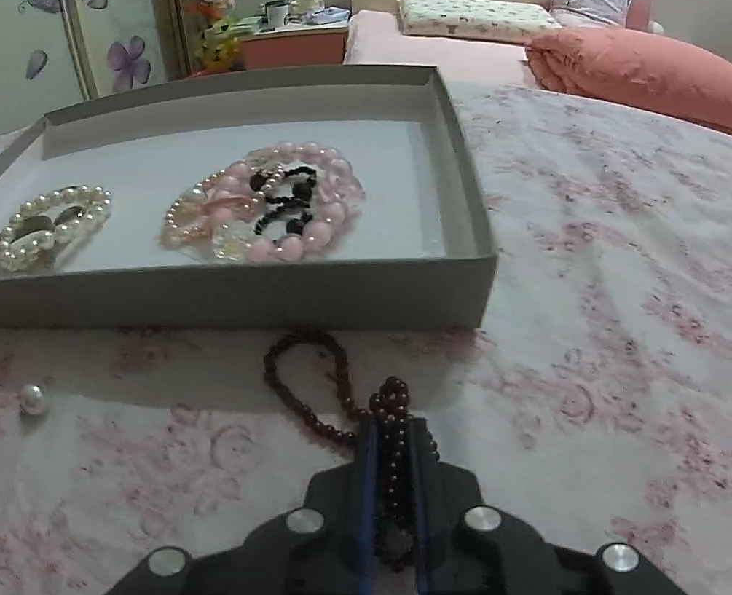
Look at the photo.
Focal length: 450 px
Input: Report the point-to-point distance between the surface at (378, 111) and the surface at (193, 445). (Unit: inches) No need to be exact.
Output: 9 inches.
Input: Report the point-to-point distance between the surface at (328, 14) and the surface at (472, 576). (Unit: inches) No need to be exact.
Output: 83 inches.
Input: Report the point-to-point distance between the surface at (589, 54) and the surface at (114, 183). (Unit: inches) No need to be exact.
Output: 43 inches.
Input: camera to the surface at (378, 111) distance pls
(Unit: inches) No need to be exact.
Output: 11 inches.
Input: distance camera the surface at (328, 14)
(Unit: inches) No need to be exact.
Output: 67 inches.
